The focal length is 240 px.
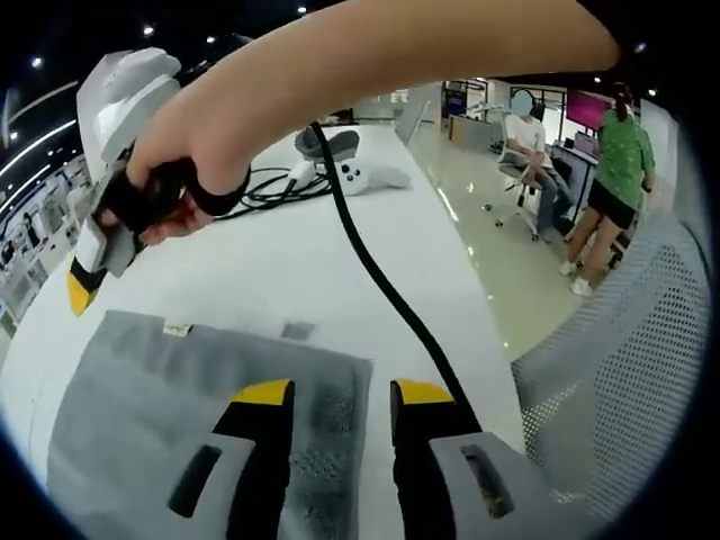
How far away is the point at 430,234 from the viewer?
0.943 feet

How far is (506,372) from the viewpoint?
0.143m

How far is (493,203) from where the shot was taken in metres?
2.250

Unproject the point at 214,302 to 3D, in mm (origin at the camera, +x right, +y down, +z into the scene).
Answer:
(-139, 28, 210)

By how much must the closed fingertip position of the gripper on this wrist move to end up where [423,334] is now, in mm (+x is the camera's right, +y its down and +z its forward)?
(55, -5, 45)

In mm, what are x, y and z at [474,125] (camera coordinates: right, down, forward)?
(2766, -3392, 4150)

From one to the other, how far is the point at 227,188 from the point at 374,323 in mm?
144

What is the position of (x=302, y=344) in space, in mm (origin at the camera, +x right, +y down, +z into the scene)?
(-39, 54, 175)

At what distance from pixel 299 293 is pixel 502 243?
1982 millimetres

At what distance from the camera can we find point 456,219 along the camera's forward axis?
6.577 feet

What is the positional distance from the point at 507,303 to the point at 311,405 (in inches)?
58.89

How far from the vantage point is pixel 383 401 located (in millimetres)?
139

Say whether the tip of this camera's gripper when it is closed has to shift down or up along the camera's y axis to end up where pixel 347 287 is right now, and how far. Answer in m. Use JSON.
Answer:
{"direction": "up", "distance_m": 0.038}

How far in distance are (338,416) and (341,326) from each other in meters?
0.074

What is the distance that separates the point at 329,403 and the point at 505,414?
12.4cm

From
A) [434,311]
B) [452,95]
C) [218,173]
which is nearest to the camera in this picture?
[218,173]

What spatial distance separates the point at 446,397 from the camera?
0.298ft

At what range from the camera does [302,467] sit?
104 millimetres

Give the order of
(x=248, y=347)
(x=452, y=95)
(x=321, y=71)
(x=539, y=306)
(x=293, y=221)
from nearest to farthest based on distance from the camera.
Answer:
(x=321, y=71) < (x=248, y=347) < (x=293, y=221) < (x=539, y=306) < (x=452, y=95)

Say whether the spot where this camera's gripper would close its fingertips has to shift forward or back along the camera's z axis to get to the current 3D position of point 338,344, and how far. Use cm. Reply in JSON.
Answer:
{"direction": "forward", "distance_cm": 5.1}

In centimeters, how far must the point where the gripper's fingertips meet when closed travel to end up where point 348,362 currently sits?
4.0

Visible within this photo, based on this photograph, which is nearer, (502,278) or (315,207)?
(315,207)

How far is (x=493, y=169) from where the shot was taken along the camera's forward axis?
3.218 meters

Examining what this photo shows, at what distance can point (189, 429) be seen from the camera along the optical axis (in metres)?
0.113

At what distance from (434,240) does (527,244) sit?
2.011 meters

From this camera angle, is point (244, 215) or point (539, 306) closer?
point (244, 215)
